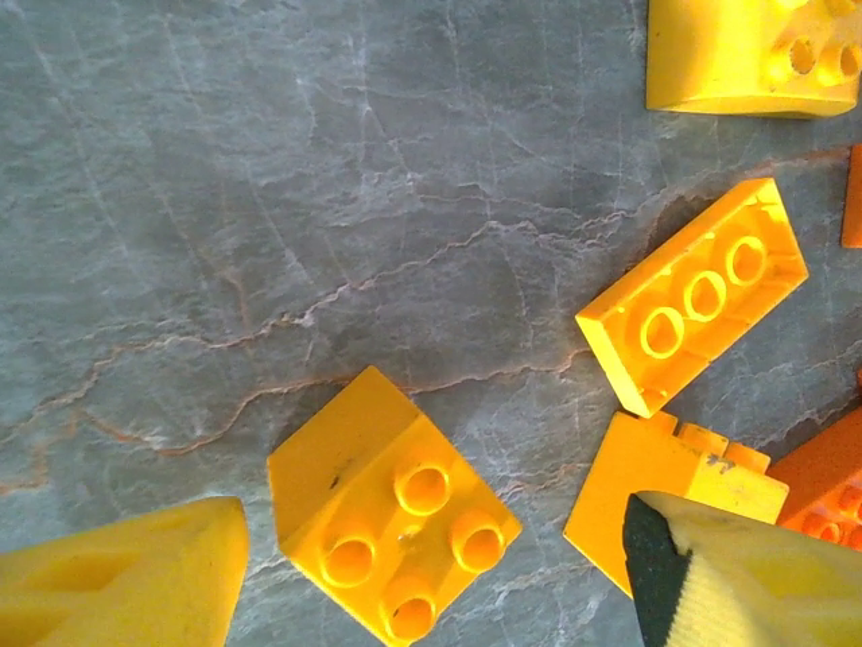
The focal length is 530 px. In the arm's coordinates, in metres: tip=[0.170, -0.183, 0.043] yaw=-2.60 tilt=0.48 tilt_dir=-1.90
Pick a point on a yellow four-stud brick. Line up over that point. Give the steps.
Yellow four-stud brick: at (391, 538)
Where the gripper would land: (431, 520)
Error right in the image ≈ -0.008 m
Error up in the image ≈ 0.002 m
Image right, in the arm's axes = (cos(yaw), sin(yaw)) = (cos(-2.60), sin(-2.60)) = (-0.857, -0.516)
Image up, in the arm's axes = (-sin(yaw), cos(yaw)) = (0.516, -0.857)
Move = error right × image right + error up × image up = -0.008 × (-0.857, -0.516) + 0.002 × (0.516, -0.857) = (0.008, 0.002) m
Target = tip + move = (0.170, -0.183) + (0.008, 0.002) = (0.178, -0.181) m
Distance to move = √(0.008² + 0.002²) = 0.008 m
Lined up before moving (within 0.02 m)? 0.008 < 0.02, so yes
